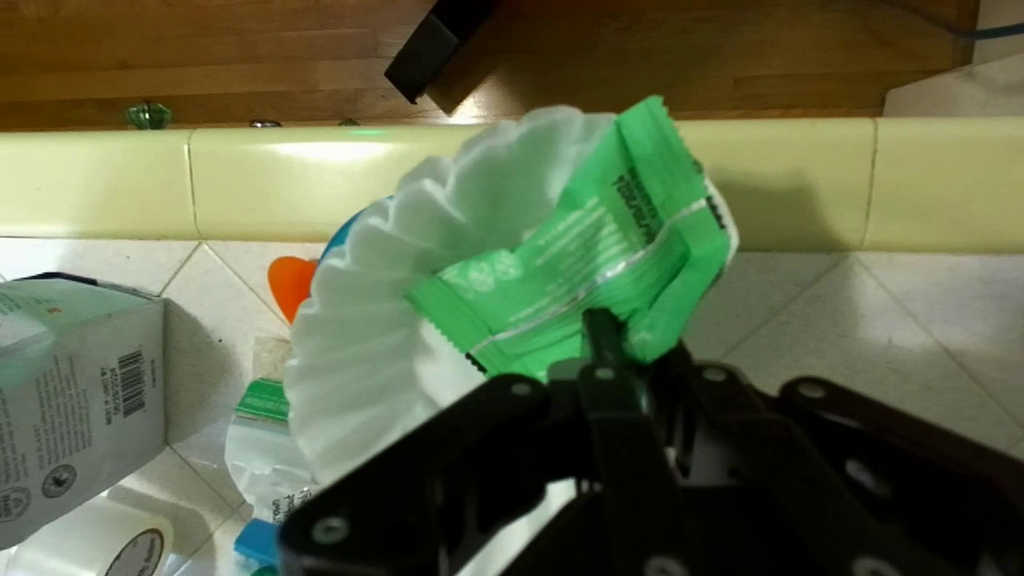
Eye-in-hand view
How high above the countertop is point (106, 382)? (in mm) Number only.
41

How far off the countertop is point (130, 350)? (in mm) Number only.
26

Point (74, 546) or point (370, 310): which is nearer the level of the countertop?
point (74, 546)

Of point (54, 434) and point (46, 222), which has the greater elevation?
point (54, 434)

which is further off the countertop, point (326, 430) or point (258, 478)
point (326, 430)

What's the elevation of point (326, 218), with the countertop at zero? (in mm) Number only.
0

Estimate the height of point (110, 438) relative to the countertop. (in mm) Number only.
42

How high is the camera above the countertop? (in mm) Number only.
263

